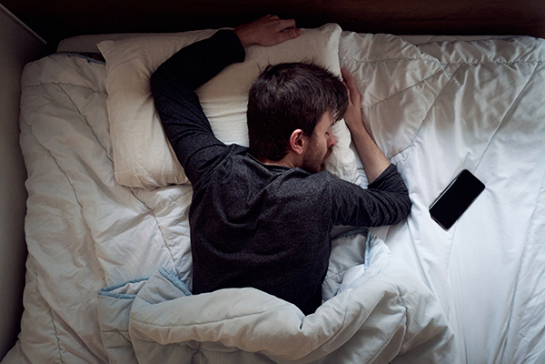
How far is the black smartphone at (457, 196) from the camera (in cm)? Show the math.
Edges: (476, 176), (436, 222)
Physical size across the view ≈ 16.6 cm
Size in the image = √((476 - 436)² + (222 - 176)²) = 61 px
Focal length ≈ 340 px
Distance = focal length · physical size / size in the image = 340 · 16.6 / 61 = 92.5 cm
